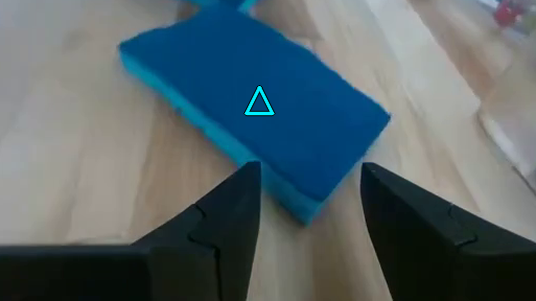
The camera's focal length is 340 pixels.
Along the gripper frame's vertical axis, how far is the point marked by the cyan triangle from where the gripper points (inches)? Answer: up by 0.5 in
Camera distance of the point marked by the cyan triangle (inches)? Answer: approximately 5.5 in
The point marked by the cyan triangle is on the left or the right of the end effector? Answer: left
